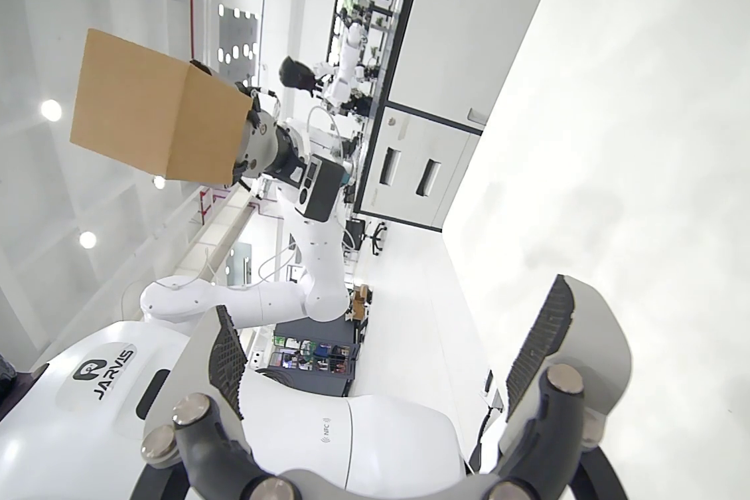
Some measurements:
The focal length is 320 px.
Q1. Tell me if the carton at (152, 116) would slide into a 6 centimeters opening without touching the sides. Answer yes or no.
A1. No.

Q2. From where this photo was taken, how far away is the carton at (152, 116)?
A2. 21.6 centimeters.

